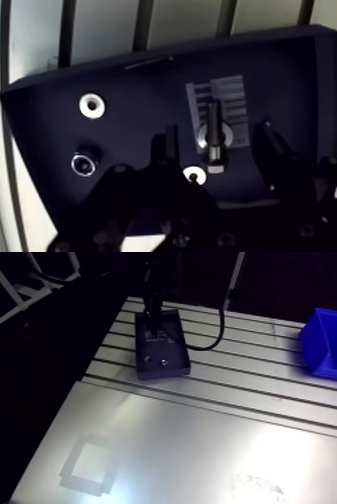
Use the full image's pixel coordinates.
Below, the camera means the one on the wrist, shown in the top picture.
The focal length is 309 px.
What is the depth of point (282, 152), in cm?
14.0
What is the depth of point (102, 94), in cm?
19.7
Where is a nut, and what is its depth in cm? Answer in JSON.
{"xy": [82, 164], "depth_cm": 21.2}
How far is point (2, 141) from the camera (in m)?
0.23
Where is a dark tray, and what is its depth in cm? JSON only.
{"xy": [282, 71], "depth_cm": 18.2}
